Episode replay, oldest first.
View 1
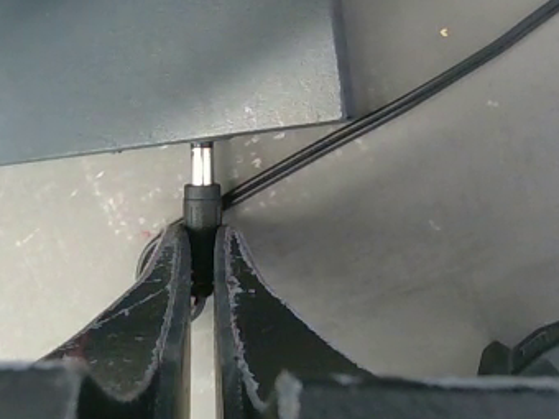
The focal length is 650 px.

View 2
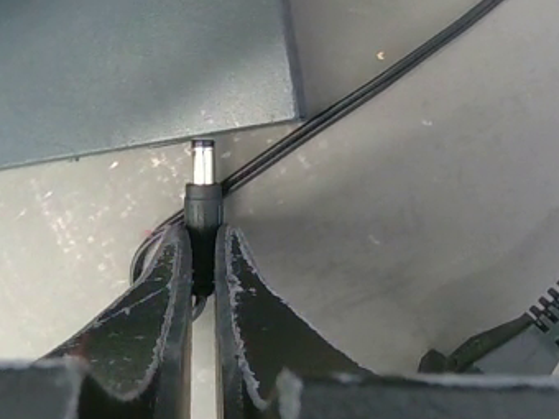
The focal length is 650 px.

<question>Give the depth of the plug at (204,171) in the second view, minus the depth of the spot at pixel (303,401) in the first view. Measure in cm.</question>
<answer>10.5</answer>
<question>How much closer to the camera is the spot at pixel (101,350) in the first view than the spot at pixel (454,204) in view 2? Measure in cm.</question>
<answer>6.5</answer>
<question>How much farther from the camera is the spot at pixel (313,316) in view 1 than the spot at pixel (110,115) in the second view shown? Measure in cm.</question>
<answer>2.7</answer>
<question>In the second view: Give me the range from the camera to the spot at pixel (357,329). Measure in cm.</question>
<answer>15.2</answer>
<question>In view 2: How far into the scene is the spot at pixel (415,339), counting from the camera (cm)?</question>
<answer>15.0</answer>
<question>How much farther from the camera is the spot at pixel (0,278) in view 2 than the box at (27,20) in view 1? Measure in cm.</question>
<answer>3.6</answer>
